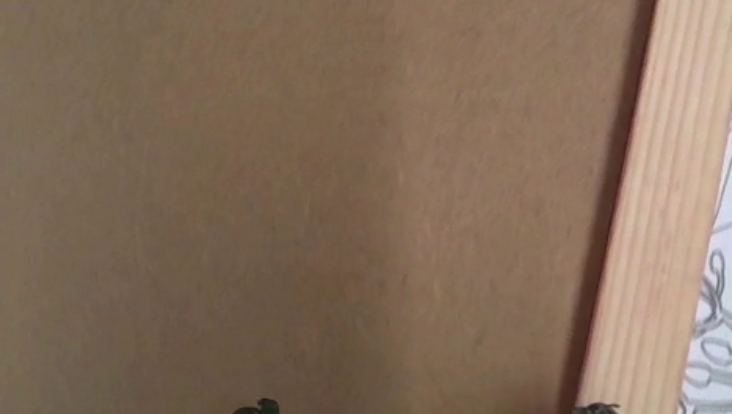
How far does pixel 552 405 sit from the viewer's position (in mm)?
106

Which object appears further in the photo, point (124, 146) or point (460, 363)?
point (124, 146)

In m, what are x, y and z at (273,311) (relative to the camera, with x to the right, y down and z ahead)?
(-0.016, 0.018, 0.122)

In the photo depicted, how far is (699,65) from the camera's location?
102 millimetres

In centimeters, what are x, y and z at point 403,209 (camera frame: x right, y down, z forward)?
(0.7, 0.0, 11.7)

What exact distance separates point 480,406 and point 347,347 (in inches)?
0.96

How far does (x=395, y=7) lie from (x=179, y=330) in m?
0.071

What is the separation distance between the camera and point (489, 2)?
119mm

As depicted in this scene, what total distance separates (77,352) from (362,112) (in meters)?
0.071

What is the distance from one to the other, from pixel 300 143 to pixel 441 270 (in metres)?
0.035

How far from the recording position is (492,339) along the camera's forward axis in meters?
0.110

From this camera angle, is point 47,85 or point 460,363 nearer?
point 460,363

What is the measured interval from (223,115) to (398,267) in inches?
1.79

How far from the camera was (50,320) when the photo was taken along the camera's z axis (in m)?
0.135

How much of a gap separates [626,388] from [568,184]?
0.033 metres

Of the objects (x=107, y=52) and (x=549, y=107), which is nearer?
(x=549, y=107)

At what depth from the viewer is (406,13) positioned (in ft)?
0.402

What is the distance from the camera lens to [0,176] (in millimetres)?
143

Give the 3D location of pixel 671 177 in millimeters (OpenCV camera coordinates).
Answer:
(47, -4, 101)

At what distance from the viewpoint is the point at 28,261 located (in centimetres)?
13.8

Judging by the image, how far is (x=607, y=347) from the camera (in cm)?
10.1
